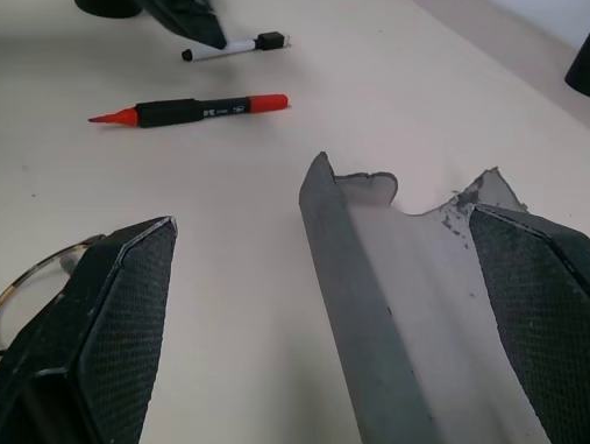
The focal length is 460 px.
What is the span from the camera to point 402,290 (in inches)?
9.03

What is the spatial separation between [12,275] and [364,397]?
0.497 feet

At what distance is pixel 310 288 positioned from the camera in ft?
0.720

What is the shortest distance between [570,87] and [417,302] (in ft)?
1.335

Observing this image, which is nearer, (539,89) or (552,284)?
(552,284)

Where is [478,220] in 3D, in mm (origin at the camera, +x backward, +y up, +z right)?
(-97, 0, 38)

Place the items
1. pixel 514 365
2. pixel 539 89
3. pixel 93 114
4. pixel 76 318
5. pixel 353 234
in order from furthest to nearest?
pixel 539 89 → pixel 93 114 → pixel 353 234 → pixel 514 365 → pixel 76 318

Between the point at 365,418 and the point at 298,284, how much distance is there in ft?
0.221

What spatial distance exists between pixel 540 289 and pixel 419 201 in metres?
0.213

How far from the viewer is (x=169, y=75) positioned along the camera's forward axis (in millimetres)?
332

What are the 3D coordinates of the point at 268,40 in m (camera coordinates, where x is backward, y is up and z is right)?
(-0.390, 0.157, -0.023)

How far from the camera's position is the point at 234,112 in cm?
31.1

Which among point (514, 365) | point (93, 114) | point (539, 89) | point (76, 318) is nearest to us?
point (76, 318)

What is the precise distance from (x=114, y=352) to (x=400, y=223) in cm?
21.7

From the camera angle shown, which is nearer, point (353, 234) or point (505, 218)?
point (505, 218)

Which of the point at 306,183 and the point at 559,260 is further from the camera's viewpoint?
the point at 306,183

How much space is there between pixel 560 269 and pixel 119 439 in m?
0.071

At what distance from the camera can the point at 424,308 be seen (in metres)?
0.226

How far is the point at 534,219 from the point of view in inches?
3.31

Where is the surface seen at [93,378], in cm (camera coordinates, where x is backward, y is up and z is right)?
(-6.0, -2.1, -2.6)

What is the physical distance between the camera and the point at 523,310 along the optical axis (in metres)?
0.083

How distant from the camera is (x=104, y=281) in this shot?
6.7 cm

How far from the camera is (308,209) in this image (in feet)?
0.764
